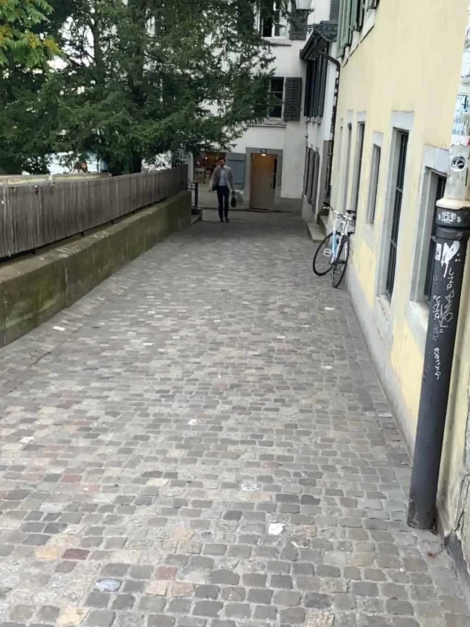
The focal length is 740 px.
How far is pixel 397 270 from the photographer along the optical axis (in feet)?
16.0

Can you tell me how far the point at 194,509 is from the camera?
10.8ft

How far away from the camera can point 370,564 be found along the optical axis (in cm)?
281

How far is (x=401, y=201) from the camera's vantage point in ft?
16.0

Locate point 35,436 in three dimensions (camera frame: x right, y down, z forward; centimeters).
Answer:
(-111, 68, 407)

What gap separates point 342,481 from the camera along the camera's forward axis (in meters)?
3.57

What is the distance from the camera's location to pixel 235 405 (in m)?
4.66

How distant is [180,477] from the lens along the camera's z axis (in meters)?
3.61

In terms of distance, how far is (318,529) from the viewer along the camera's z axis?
121 inches

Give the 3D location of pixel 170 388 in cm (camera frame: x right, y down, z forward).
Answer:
(-44, 50, 496)

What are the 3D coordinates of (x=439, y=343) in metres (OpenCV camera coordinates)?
(0.85, 0.12, 3.06)

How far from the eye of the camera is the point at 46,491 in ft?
11.2
